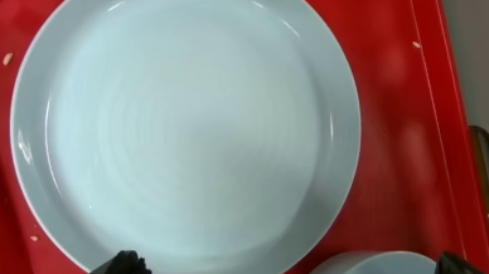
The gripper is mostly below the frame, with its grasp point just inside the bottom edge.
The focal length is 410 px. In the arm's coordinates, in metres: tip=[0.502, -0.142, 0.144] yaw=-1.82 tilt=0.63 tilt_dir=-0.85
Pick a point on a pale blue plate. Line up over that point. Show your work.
Pale blue plate: at (184, 121)
Spot straight below the gripper: (191, 198)
Gap right in the picture: about -0.005 m
Gap up in the picture: about 0.044 m
Picture right, in the arm's axes = (cos(yaw), sin(yaw)) = (cos(-1.82), sin(-1.82)) = (-0.247, -0.969)
Picture up, in the arm's axes = (-sin(yaw), cos(yaw)) = (0.969, -0.247)
Move = gap right * picture right + gap up * picture up = -0.005 * (-0.247, -0.969) + 0.044 * (0.969, -0.247) = (0.044, -0.006) m
Goal = tip + move = (0.502, -0.142) + (0.044, -0.006) = (0.546, -0.148) m
Length of the move = sqrt(0.044^2 + (-0.006)^2) = 0.044 m
Lined up before moving (within 0.02 m)? 0.044 >= 0.02, so no
